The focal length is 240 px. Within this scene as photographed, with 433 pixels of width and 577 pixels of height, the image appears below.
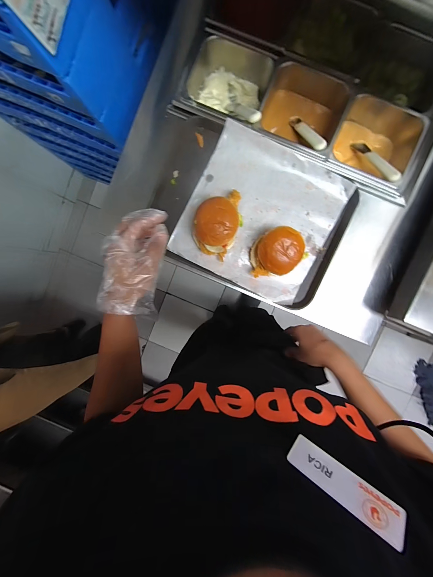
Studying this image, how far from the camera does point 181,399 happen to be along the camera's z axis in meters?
0.23

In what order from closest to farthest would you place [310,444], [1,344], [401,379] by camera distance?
[310,444]
[1,344]
[401,379]

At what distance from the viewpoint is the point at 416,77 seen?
53.2cm

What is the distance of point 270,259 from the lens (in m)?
0.46

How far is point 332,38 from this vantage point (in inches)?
20.03

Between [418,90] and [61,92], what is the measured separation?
2.536 feet

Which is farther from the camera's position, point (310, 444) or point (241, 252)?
point (241, 252)

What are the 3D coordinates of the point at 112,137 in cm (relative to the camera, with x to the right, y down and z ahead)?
(-27.1, -39.4, 62.8)

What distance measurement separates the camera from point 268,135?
49.5 cm

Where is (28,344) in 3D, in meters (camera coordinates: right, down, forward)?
(-0.474, 0.142, 0.606)

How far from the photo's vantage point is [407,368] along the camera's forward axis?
4.346 feet

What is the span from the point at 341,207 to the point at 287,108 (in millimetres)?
257

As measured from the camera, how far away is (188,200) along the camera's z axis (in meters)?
0.53

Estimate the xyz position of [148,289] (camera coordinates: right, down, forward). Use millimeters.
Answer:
(-93, 2, 330)

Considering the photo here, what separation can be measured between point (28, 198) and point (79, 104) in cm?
92.4

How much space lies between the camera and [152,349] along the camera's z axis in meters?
1.37

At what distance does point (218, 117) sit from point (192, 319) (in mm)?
1066

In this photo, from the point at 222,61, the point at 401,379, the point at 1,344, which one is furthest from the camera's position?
the point at 401,379

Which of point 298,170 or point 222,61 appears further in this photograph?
point 222,61

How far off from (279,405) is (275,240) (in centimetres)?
30.5

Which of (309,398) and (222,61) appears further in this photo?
(222,61)

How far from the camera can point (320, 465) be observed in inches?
7.21

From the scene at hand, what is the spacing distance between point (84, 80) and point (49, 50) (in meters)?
0.10
